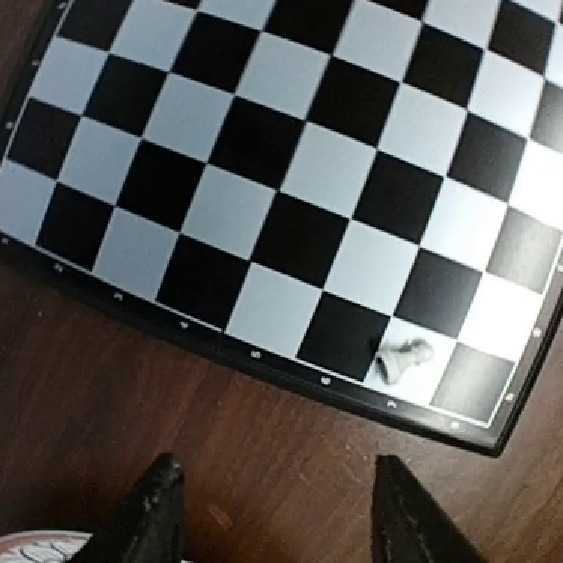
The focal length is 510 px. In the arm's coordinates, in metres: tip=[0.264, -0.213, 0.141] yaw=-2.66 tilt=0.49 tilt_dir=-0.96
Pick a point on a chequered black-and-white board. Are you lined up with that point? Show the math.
Chequered black-and-white board: pixel (306, 127)
Going straight down, the gripper lands at: (298, 359)
Error right in the picture ≈ 0.004 m
Error up in the picture ≈ 0.097 m
Picture right, in the arm's axes = (cos(yaw), sin(yaw)) = (cos(-2.66), sin(-2.66)) = (-0.886, -0.463)
Picture up, in the arm's axes = (-sin(yaw), cos(yaw)) = (0.463, -0.886)
Move = error right × picture right + error up × picture up = 0.004 × (-0.886, -0.463) + 0.097 × (0.463, -0.886) = (0.041, -0.088) m
New position = tip + move = (0.264, -0.213) + (0.041, -0.088) = (0.305, -0.301) m
Length of the move = √(0.041² + (-0.088)²) = 0.097 m
Lined up (within 0.02 m)? 0.097 ≥ 0.02, so no
